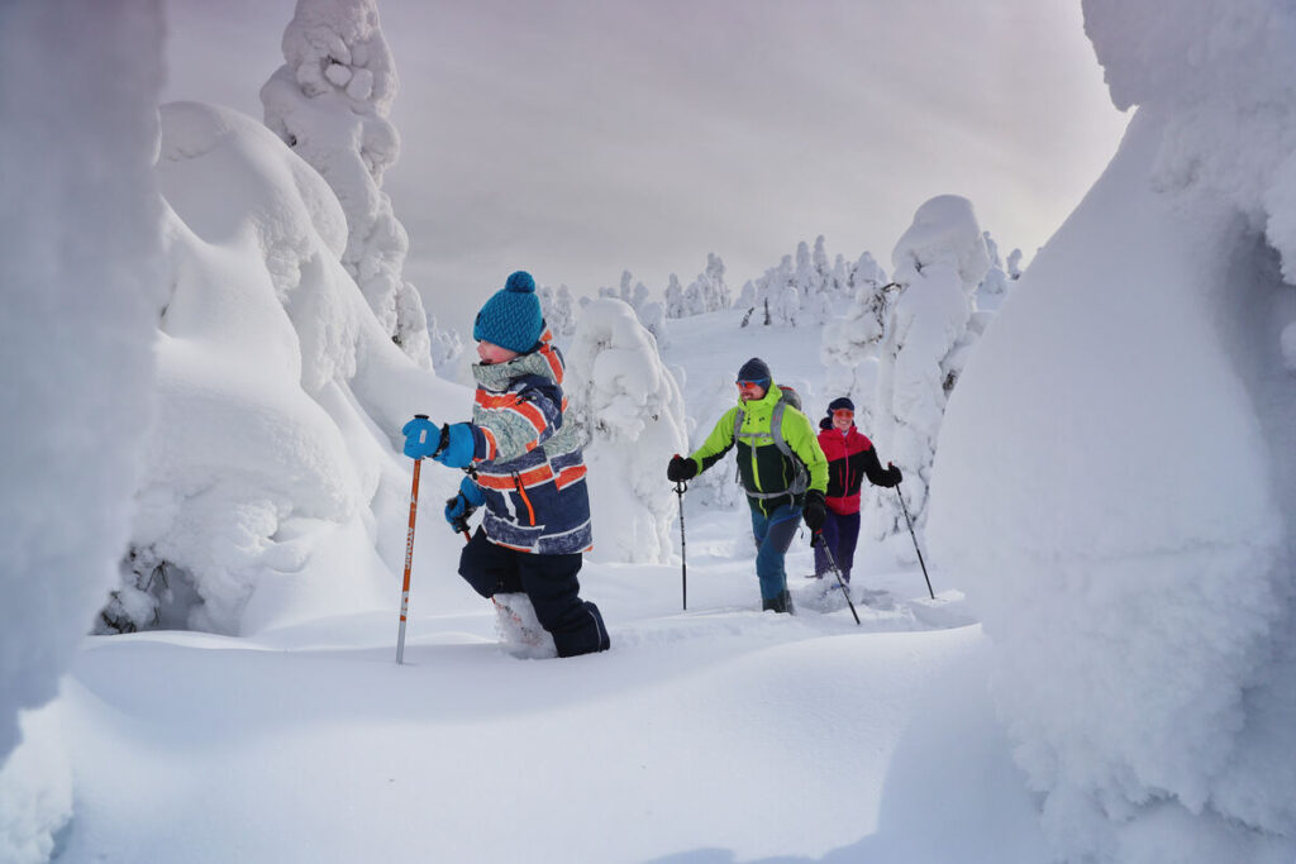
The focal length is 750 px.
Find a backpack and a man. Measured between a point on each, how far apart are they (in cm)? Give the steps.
Backpack: at (778, 443), depth ≈ 477.6 cm
Man: at (767, 472), depth ≈ 483.7 cm
Gap across the image ≈ 19.7 cm
Depth gap = 483.7 - 477.6 = 6.1 cm
Total distance = √(gap across the image² + depth gap²) = √(19.7² + 6.1²) = 20.6 cm
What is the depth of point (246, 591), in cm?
443.5
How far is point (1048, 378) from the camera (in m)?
2.016
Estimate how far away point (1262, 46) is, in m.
1.838
